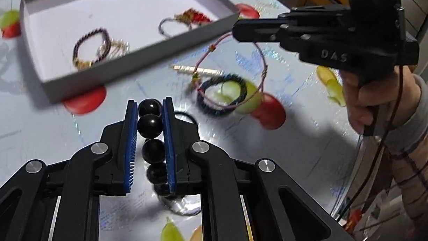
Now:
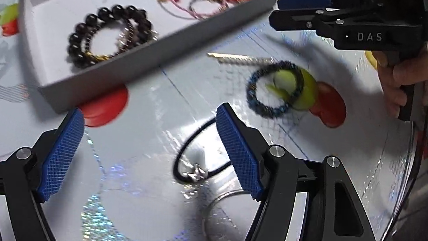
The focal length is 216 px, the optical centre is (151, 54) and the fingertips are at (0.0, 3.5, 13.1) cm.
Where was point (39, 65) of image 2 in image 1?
[37, 65]
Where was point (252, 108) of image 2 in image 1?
[200, 108]
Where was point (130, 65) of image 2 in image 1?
[108, 70]
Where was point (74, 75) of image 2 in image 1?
[67, 74]
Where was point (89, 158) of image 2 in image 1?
[75, 138]
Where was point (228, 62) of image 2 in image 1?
[185, 73]
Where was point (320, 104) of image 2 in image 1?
[261, 110]
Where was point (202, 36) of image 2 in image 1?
[167, 51]
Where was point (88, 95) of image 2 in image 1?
[75, 91]
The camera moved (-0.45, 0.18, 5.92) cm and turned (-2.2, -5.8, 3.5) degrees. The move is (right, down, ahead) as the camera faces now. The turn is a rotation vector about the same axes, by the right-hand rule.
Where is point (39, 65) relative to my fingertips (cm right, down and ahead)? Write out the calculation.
Match in image 1: (37, 65)
Lens distortion: too large to triangulate
Estimated depth ≈ 18.3 cm
Right of the camera ≈ -10.5 cm
Down from the camera ≈ 1.1 cm
From the fingertips = (right, down, depth) − fingertips = (-10.5, 1.1, 18.3) − (0.0, 3.5, 13.1) = (-10.5, -2.4, 5.2) cm
Would closing now pinch that exact spot? no
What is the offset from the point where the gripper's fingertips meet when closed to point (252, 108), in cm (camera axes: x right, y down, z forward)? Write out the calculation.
Match in image 1: (200, 108)
Lens distortion: too large to triangulate
Estimated depth ≈ 15.9 cm
Right of the camera ≈ 8.3 cm
Down from the camera ≈ 4.5 cm
From the fingertips = (right, down, depth) − fingertips = (8.3, 4.5, 15.9) − (0.0, 3.5, 13.1) = (8.3, 1.0, 2.8) cm
Would closing now pinch that exact spot? no
